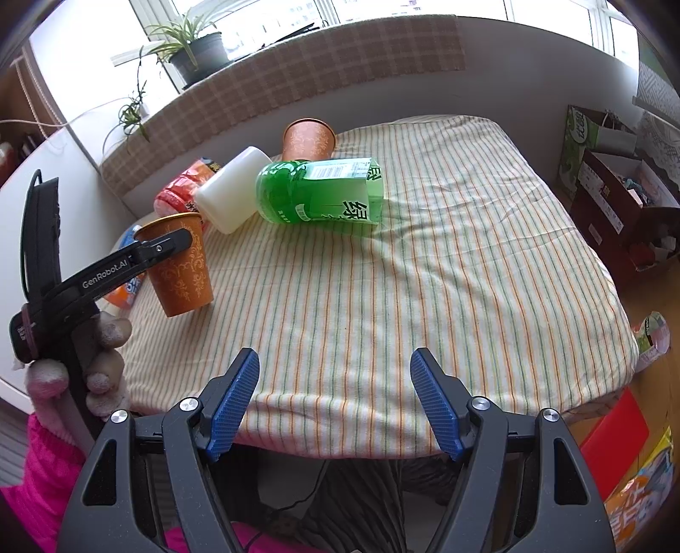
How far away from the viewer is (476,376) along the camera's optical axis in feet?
0.446

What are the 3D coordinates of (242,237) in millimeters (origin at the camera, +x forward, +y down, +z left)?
(292, -54, 109)

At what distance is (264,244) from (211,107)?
0.389 metres

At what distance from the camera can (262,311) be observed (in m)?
0.219

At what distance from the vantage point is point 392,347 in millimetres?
166

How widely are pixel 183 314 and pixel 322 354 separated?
17.1cm

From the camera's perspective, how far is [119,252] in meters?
0.119

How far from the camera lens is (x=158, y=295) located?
7.81 inches

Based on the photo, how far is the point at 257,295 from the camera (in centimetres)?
23.1

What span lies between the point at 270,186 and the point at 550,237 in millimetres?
258

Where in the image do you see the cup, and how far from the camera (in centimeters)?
(180, 266), 19.1 centimeters

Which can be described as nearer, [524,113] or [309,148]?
[309,148]

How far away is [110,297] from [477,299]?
435mm

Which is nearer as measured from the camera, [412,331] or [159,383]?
[412,331]

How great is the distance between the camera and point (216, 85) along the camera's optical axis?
14.32 inches

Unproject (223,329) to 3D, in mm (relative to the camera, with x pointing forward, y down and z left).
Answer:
(220, 43, 101)

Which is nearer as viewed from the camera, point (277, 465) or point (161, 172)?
point (277, 465)

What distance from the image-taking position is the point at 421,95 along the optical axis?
38.4cm
